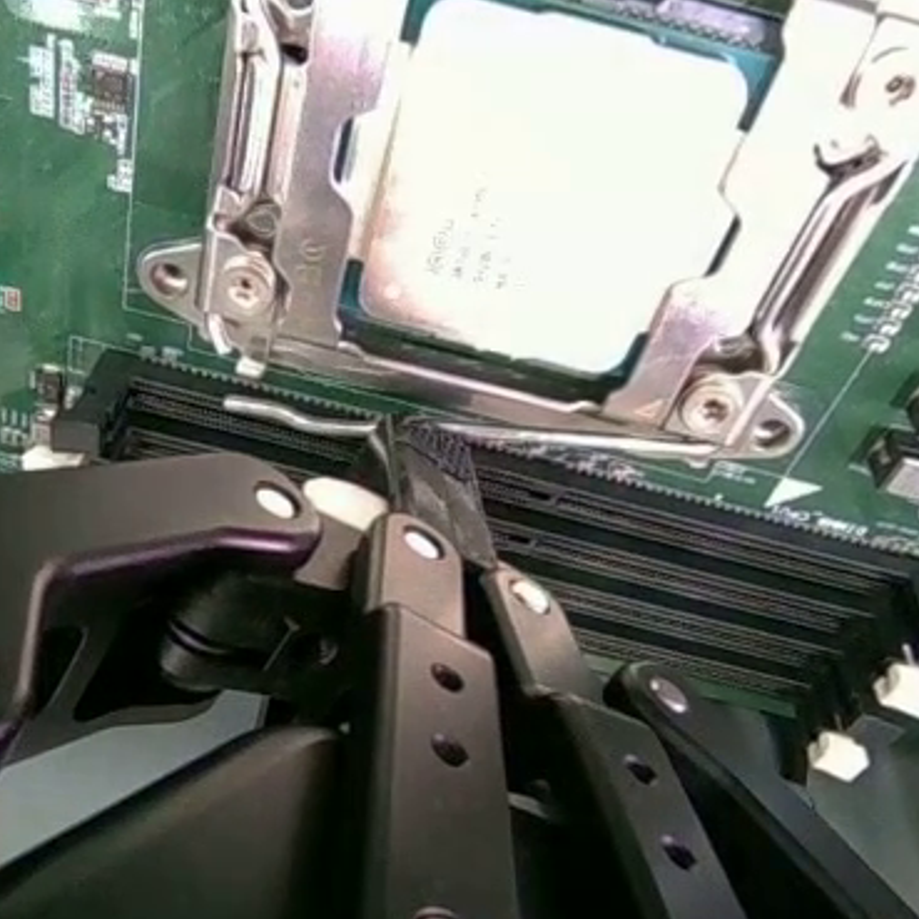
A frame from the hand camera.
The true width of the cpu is 4.4 centimetres.
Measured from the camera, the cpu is 12.1 centimetres away.
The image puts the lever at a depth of 15.6 centimetres.
